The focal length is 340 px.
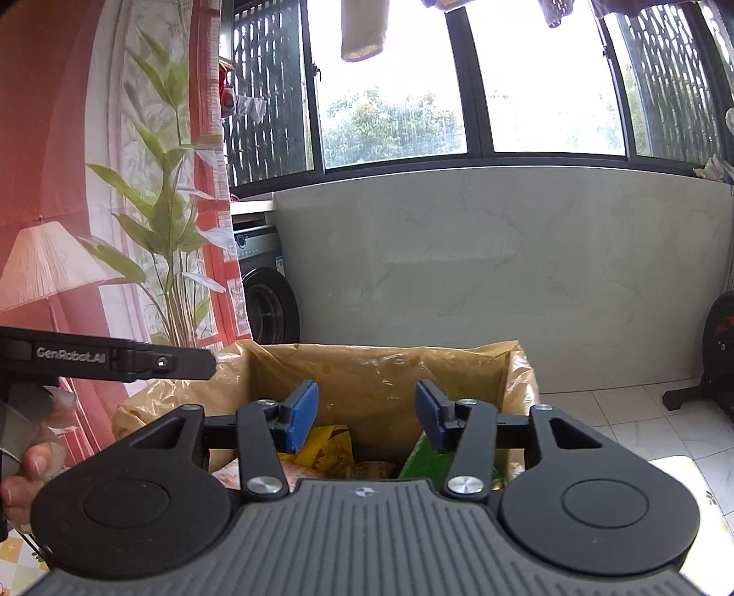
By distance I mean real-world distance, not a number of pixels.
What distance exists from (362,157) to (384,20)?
0.686 m

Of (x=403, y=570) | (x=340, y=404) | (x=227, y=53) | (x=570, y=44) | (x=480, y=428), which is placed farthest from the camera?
(x=227, y=53)

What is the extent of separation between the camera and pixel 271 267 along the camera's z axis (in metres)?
1.323

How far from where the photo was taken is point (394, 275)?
4.661 feet

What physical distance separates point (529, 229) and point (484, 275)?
0.266 m

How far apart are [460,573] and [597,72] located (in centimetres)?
181.5

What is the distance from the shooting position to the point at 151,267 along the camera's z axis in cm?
58.8

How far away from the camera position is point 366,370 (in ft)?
1.041

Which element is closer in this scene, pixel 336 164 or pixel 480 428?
pixel 480 428

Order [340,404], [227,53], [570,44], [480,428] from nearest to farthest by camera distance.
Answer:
[480,428], [340,404], [570,44], [227,53]

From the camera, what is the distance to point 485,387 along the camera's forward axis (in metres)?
0.279

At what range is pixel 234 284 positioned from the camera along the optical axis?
81.5 cm

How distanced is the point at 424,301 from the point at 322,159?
0.804 m

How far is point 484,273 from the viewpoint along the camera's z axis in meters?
1.317

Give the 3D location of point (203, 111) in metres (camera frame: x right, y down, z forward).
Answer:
(-0.388, -0.464, 0.667)

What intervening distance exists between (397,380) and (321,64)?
1.643 m

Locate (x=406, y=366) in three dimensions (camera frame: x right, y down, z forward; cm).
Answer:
(3.7, 5.7, 30.4)

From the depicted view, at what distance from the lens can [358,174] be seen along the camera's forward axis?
56.79 inches

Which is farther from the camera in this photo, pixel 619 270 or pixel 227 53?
pixel 227 53

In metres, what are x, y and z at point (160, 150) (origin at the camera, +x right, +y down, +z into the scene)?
(-0.429, -0.320, 0.575)

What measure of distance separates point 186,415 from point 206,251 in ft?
2.402

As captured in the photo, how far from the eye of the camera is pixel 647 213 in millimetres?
1031
